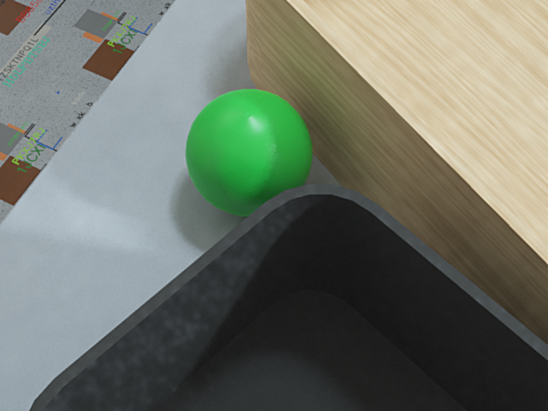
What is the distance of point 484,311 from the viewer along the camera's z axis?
27.5 cm

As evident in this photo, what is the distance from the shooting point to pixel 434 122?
16.20 inches

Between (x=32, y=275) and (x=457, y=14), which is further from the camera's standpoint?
(x=457, y=14)

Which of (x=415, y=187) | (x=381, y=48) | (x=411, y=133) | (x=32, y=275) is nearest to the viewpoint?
(x=411, y=133)

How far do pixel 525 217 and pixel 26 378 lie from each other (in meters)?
0.23

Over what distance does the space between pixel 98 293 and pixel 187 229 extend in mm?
49

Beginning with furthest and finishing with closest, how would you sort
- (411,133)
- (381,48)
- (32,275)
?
1. (381,48)
2. (32,275)
3. (411,133)

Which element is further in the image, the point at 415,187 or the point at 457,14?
the point at 457,14

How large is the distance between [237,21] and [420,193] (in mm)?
169

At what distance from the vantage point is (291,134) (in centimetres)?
35.0

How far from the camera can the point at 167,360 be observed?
0.31 m

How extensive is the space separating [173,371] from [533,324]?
139 mm

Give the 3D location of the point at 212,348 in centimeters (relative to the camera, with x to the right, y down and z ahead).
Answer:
(-2.5, 5.9, 34.2)

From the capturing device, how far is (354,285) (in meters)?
0.34

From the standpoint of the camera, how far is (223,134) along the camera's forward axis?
1.131 feet

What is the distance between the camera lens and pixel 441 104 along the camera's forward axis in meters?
0.42

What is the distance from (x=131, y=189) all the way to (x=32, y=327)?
3.10 inches

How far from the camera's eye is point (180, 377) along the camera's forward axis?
335mm

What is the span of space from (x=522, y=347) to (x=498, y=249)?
4.5cm

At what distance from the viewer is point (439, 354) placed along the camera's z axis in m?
0.32

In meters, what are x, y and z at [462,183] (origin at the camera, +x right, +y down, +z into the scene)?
(0.069, -0.008, 0.301)

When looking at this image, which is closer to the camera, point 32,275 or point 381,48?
point 32,275

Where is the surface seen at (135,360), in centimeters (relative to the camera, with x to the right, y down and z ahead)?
(-4.8, 5.4, 28.8)
